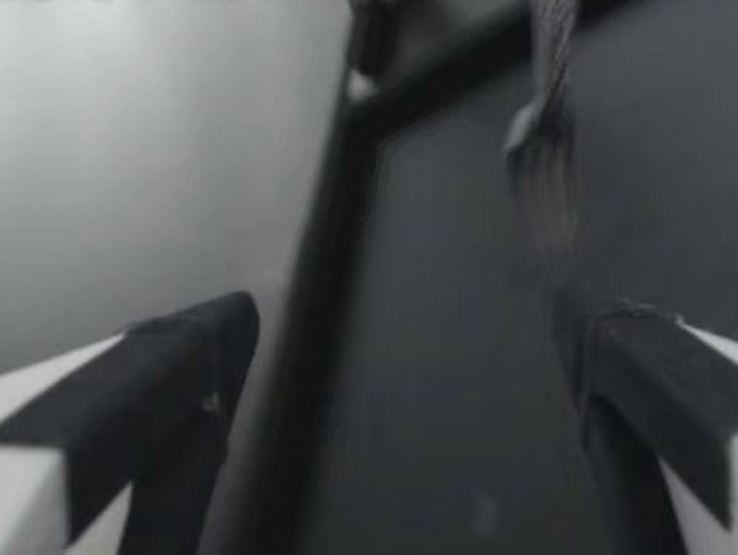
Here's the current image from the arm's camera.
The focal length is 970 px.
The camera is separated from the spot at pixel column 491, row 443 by 46.6 cm.
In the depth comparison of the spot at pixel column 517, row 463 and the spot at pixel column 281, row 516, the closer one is the spot at pixel column 517, row 463.
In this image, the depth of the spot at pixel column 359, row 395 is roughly 56.3 cm.
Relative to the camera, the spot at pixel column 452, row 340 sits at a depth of 52.4 cm.
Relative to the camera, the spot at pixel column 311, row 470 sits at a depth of 56.1 cm.
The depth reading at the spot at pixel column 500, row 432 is 46.5 cm.
